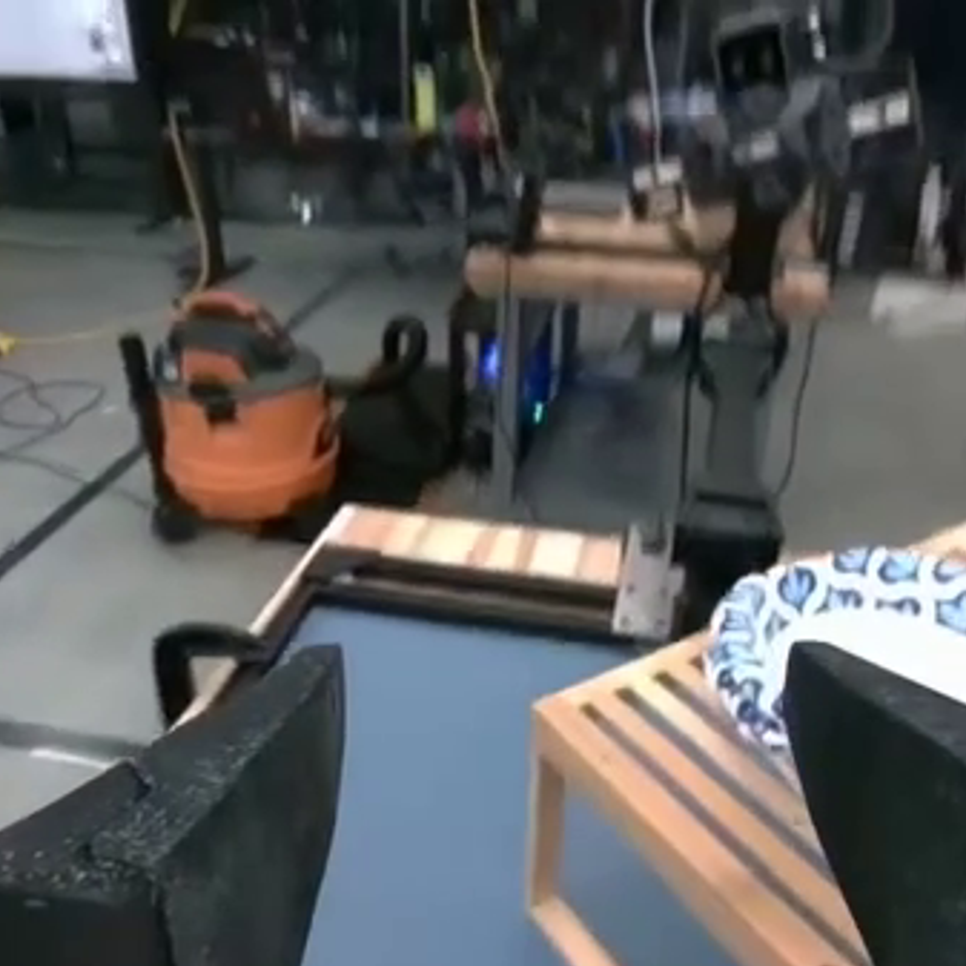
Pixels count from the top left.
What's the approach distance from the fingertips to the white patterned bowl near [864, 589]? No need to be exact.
36 centimetres or so.
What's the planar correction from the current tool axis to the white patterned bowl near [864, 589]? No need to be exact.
Shift 20 centimetres to the right and 15 centimetres down.
